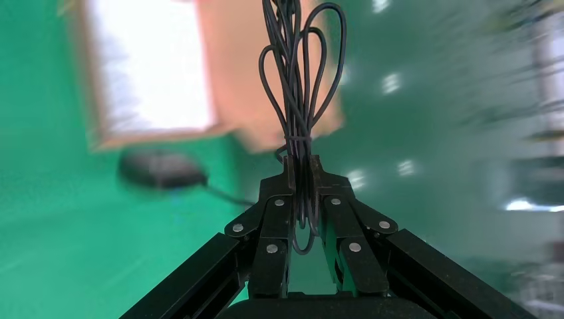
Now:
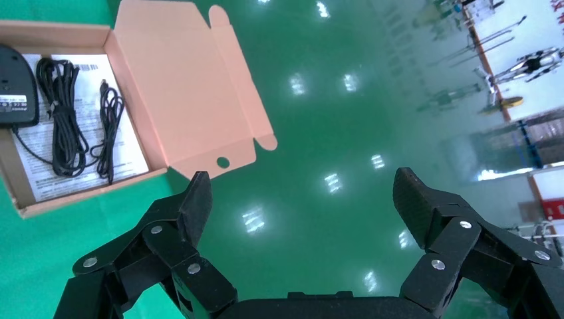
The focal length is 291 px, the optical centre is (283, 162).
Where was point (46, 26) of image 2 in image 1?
out of view
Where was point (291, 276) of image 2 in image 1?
hidden
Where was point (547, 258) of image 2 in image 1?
on the gripper
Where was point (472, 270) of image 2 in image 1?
on the gripper
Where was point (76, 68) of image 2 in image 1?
out of view
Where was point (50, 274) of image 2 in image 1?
[140, 197]
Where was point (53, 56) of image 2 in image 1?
out of view
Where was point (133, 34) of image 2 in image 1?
out of view
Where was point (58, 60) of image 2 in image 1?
out of view
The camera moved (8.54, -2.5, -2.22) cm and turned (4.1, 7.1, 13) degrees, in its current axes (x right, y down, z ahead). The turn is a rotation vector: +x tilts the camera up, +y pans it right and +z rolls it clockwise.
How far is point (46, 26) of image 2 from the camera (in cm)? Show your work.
Match in image 1: out of view, so can't triangulate
Estimated depth ≈ 39.7 cm
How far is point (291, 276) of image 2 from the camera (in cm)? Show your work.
Match in image 1: hidden, so can't triangulate
Estimated depth ≈ 55.2 cm
